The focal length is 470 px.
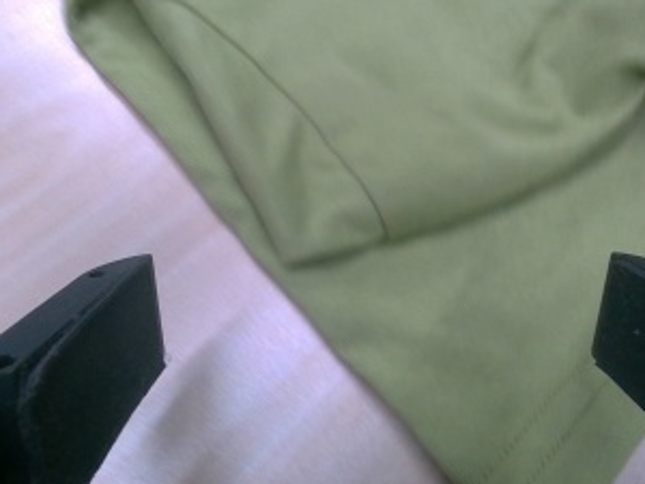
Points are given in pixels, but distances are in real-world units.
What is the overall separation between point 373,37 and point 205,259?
110 mm

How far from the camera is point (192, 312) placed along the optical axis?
0.122m

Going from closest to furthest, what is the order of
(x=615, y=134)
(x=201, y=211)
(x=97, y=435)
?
1. (x=97, y=435)
2. (x=201, y=211)
3. (x=615, y=134)

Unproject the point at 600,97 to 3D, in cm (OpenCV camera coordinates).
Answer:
(10.2, -5.3, 16.8)

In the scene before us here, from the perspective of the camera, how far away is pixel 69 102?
0.156 m

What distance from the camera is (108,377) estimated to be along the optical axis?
72 mm

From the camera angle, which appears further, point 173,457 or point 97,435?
point 173,457

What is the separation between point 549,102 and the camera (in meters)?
0.166

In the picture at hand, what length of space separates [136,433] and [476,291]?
0.093 metres

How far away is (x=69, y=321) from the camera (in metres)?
0.066

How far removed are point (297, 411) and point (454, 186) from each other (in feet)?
0.270

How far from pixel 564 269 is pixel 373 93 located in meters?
0.085

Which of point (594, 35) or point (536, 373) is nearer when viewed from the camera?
point (536, 373)

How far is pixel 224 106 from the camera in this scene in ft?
0.507

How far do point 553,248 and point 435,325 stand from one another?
4.5 cm

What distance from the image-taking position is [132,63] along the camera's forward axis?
0.163 metres

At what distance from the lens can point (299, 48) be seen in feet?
0.567

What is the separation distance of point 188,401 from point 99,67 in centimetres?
12.0

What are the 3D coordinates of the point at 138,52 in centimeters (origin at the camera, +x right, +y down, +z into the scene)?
(-6.5, -6.7, 16.6)

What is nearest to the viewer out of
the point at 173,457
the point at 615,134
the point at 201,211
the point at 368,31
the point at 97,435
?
the point at 97,435

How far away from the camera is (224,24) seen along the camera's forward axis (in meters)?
0.176

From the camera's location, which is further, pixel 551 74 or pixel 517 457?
pixel 551 74

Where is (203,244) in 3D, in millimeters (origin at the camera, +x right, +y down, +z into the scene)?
(-34, 1, 132)
